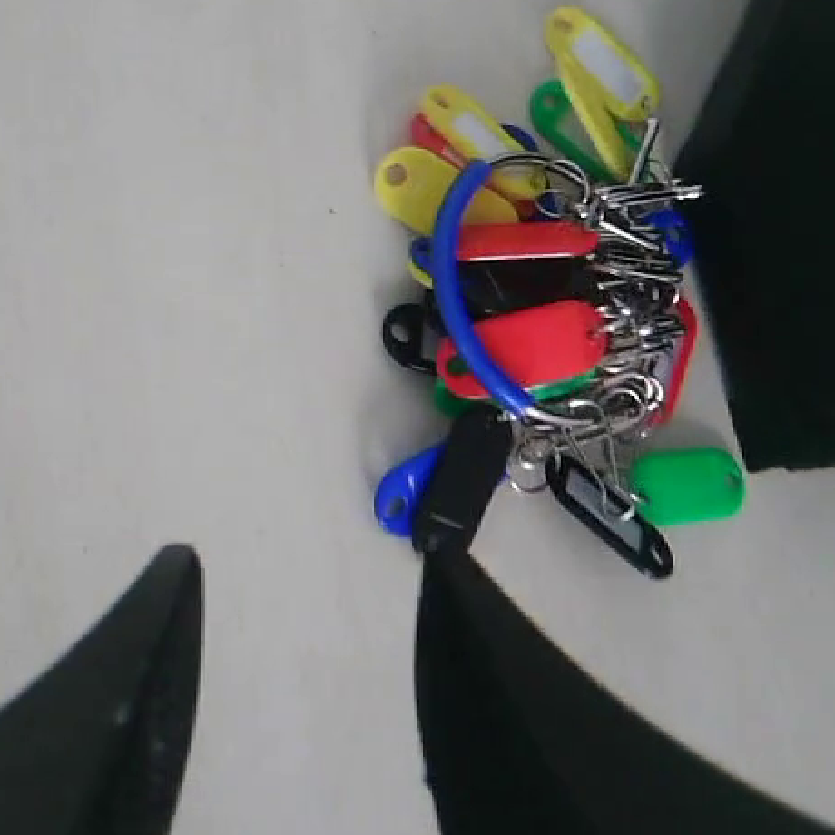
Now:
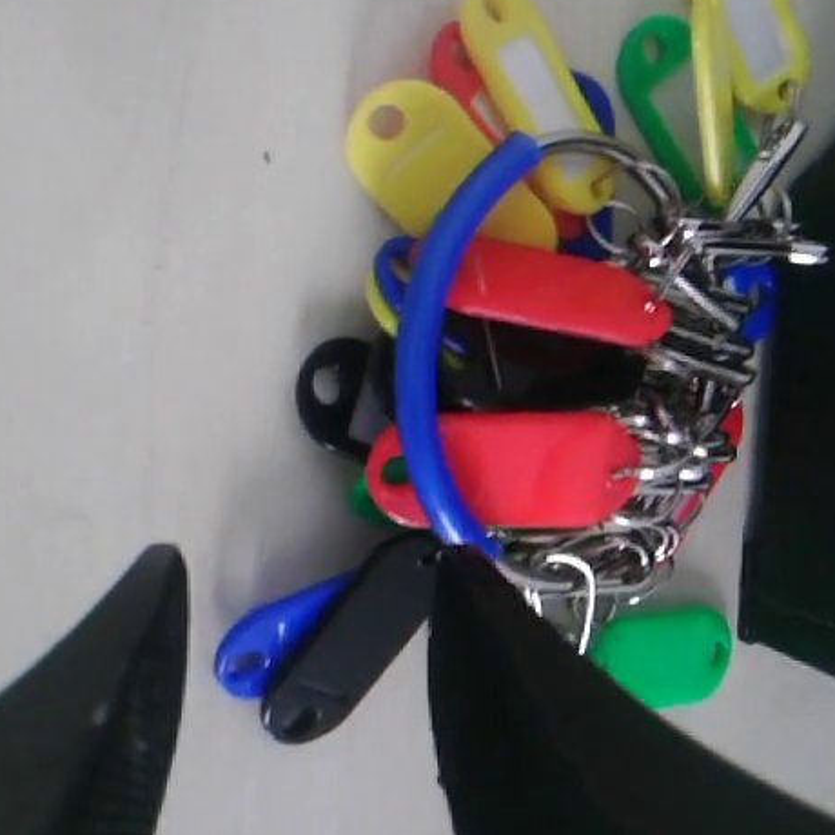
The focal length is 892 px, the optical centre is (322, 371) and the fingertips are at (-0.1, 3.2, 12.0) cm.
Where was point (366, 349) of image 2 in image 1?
[419, 307]
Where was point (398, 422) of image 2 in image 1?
[448, 333]
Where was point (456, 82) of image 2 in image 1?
[430, 144]
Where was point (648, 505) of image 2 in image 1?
[631, 365]
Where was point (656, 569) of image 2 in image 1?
[650, 407]
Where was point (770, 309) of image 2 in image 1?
[687, 242]
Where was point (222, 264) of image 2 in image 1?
[319, 272]
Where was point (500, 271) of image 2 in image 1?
[486, 237]
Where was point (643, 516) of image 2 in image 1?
[627, 370]
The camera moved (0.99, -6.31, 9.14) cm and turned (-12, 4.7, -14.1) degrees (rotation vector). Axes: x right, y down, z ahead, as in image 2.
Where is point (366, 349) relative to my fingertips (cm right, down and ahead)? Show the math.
Match in image 1: (419, 307)
Lens distortion: small
Without the rotation = (419, 307) rotated by (12, -4.7, 14.1) degrees = (384, 134)
Parallax in y = 134 - 349 = -215 px
Pixels from centre = 134 - 371 = -237 px
Depth = (focal length · move down - pixels from centre · move ahead) / parallax = (892 · (-6.31) - (-237) · 9.14) / (-215) = (-5628.52 - (-2166.18)) / (-215) = -3462.34 / (-215) = 16.1 cm
Right of the camera = (x - centre x) · depth / focal length = (366 - 322) · 16.1 / 892 = 0.8 cm
Down from the camera = (y - centre y) · depth / focal length = (349 - 371) · 16.1 / 892 = -0.4 cm
Offset = (right, down, depth) - fingertips = (0.8, -0.4, 16.1) - (-0.1, 3.2, 12.0) = (0.9, -3.6, 4.1) cm
Between the fingers? no
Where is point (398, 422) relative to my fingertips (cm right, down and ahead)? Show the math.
Match in image 1: (448, 333)
Lens distortion: small
Without the rotation = (448, 333) rotated by (12, -4.7, 14.1) degrees = (406, 168)
Parallax in y = 168 - 422 = -254 px
Pixels from centre = 168 - 371 = -203 px
Depth = (focal length · move down - pixels from centre · move ahead) / parallax = (892 · (-6.31) - (-203) · 9.14) / (-254) = (-5628.52 - (-1855.42)) / (-254) = -3773.1 / (-254) = 14.9 cm
Right of the camera = (x - centre x) · depth / focal length = (398 - 322) · 14.9 / 892 = 1.3 cm
Down from the camera = (y - centre y) · depth / focal length = (422 - 371) · 14.9 / 892 = 0.9 cm
Offset = (right, down, depth) - fingertips = (1.3, 0.9, 14.9) - (-0.1, 3.2, 12.0) = (1.4, -2.3, 2.9) cm
Between the fingers? no
